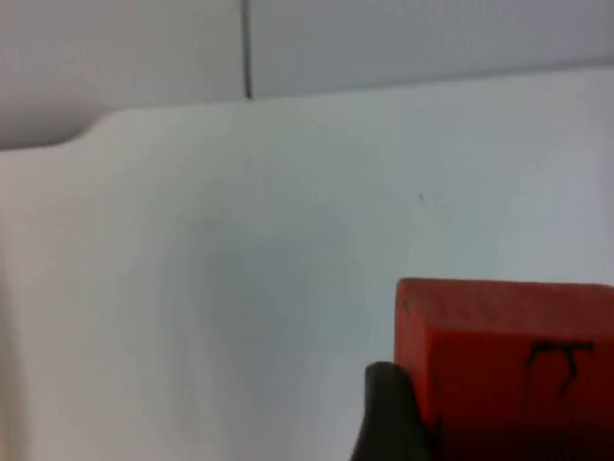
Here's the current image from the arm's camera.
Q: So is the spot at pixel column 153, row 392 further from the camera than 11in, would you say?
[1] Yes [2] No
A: [1] Yes
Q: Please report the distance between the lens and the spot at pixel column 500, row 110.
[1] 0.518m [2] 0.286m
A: [1] 0.518m
